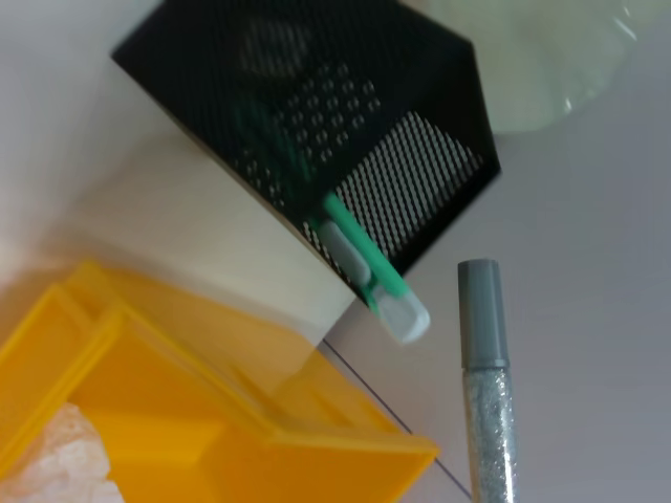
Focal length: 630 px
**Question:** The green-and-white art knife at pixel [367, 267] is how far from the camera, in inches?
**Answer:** 8.8 in.

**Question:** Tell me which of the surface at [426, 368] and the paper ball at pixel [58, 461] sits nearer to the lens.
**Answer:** The paper ball at pixel [58, 461].

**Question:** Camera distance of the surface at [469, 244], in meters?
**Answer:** 0.439 m.

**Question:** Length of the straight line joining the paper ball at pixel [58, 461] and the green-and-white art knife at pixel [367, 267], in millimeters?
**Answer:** 140 mm.

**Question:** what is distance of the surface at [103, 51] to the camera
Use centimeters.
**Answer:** 22.5 cm.

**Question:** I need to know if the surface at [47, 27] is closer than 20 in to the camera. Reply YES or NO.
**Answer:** YES.

